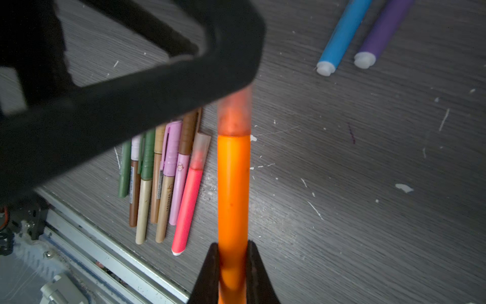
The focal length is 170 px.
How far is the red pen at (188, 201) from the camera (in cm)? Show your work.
Real span: about 13.2 cm
Edge pixels: (177, 255), (203, 134)
Span in pixels = sqrt((203 - 177)^2 + (255 - 134)^2) = 124 px
Distance = focal length * real span / span in pixels = 170 * 13.2 / 124 = 18.1 cm
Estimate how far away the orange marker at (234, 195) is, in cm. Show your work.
Real span: about 1.4 cm
Edge pixels: (218, 195), (248, 195)
Span in pixels = 248 - 218 = 30 px
Distance = focal length * real span / span in pixels = 170 * 1.4 / 30 = 7.9 cm
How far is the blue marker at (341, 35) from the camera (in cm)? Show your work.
Real span: about 1.5 cm
Edge pixels: (333, 31), (351, 40)
Span in pixels = sqrt((351 - 333)^2 + (40 - 31)^2) = 20 px
Distance = focal length * real span / span in pixels = 170 * 1.5 / 20 = 12.8 cm
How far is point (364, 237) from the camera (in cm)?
15.4
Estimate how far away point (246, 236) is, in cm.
8.1
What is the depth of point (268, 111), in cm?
16.6
